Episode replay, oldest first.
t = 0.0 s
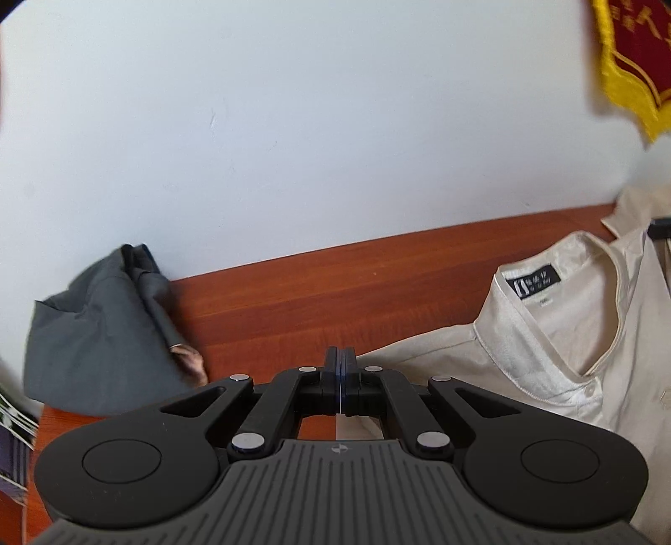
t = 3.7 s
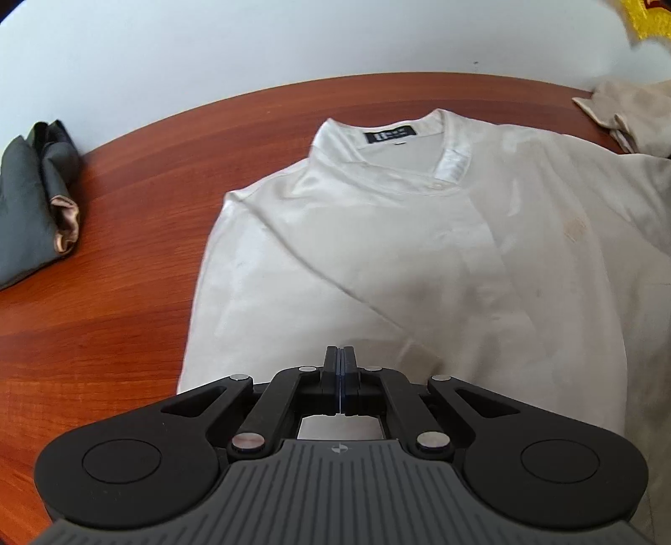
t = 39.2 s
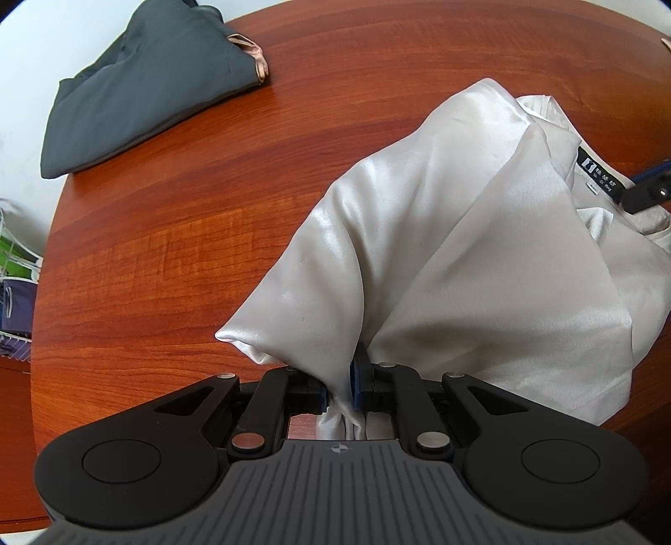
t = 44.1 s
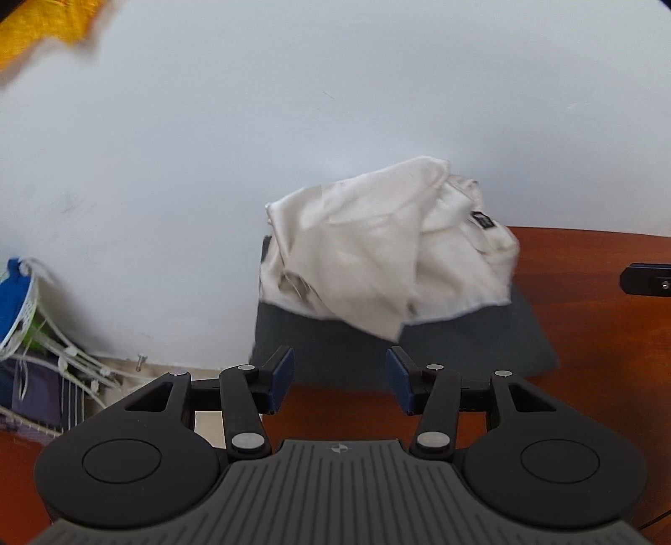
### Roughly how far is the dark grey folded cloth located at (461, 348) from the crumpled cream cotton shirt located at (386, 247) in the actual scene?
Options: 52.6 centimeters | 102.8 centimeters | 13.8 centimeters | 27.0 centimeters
13.8 centimeters

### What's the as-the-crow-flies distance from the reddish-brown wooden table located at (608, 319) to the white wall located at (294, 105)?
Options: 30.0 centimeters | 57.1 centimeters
57.1 centimeters

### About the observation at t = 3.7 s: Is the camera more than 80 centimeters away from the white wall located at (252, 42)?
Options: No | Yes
No

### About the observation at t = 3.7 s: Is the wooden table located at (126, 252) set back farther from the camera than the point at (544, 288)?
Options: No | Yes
Yes

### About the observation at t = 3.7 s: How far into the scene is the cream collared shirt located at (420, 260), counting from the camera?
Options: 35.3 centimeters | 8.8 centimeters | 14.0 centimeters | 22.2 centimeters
22.2 centimeters

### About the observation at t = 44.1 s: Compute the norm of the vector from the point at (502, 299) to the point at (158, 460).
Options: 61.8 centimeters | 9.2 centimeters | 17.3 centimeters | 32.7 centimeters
32.7 centimeters

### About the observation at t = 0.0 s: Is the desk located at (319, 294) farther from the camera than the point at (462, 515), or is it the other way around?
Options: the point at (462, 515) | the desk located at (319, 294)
the desk located at (319, 294)

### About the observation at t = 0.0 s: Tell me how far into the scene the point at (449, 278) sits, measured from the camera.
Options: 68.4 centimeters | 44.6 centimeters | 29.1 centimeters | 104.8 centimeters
44.6 centimeters

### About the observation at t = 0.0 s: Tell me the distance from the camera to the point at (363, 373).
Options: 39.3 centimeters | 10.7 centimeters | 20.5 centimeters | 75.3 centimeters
10.7 centimeters

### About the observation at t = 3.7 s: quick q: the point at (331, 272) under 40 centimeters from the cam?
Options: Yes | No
Yes

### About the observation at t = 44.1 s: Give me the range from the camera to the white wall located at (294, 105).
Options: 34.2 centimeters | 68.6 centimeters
34.2 centimeters

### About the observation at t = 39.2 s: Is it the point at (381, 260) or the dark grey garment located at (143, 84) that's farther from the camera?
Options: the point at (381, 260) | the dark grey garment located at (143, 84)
the dark grey garment located at (143, 84)

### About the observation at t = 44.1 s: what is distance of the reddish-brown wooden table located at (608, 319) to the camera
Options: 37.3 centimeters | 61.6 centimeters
37.3 centimeters

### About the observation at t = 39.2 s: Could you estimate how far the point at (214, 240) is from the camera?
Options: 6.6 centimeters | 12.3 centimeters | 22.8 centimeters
22.8 centimeters

